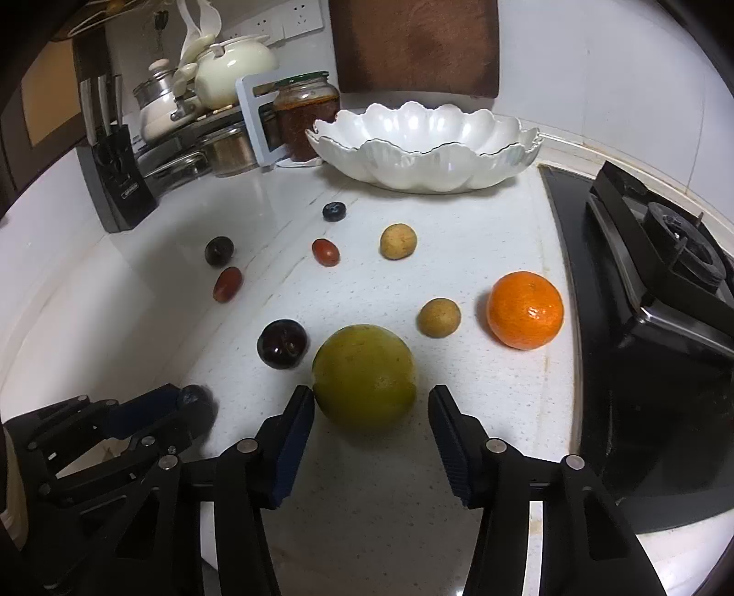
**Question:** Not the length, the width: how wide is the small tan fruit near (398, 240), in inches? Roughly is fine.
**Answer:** I'd put it at 1 inch.

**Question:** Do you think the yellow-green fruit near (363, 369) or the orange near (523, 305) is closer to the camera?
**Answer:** The yellow-green fruit, I think.

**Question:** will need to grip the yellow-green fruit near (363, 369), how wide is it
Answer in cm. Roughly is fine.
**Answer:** Maybe 4 centimetres.

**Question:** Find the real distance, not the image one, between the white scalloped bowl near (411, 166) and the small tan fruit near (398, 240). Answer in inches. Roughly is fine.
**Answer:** Estimated: 3 inches.

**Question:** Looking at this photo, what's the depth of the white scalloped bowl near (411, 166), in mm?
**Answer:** I'd say 216 millimetres.

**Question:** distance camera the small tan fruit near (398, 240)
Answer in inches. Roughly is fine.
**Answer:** Roughly 8 inches from the viewpoint.

